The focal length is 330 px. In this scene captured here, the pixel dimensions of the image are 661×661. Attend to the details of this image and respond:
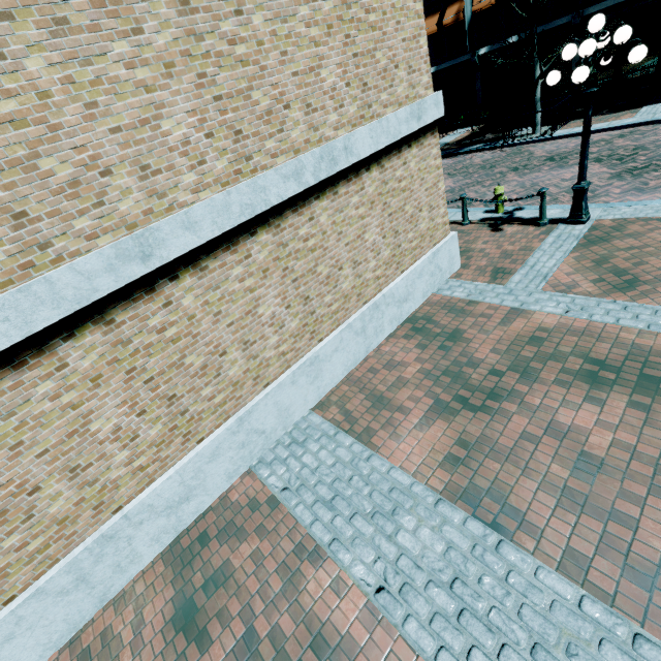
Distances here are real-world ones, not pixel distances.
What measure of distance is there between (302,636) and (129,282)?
155 inches

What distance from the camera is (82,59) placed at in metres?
2.87

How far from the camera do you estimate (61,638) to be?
149 inches

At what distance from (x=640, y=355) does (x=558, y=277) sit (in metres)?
2.30

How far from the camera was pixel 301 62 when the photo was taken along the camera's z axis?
417cm

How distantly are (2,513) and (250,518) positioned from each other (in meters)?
2.52

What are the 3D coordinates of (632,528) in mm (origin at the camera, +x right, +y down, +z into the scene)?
(2799, 1833, 3062)

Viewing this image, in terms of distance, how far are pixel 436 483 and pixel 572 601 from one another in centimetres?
146

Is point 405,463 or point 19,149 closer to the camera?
point 19,149

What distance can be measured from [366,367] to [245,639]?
3.91 metres

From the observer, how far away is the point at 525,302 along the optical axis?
6008 millimetres

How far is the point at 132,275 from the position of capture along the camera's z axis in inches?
134

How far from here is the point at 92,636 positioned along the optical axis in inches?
149

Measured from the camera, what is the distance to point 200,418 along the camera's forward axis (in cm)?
440

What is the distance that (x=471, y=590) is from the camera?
3.04m

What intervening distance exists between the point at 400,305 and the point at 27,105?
5.62 metres

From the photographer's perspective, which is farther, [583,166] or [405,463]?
[583,166]

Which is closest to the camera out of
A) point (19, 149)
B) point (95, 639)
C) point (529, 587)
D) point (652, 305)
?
point (19, 149)

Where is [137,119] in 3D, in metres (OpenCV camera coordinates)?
(-1.88, -2.06, 3.22)

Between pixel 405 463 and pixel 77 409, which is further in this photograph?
pixel 405 463

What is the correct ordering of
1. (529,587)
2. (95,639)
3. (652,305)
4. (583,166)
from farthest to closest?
(583,166)
(652,305)
(95,639)
(529,587)

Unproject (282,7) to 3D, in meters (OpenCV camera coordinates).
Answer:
(-0.56, -3.78, 3.87)

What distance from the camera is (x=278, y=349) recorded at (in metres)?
4.98
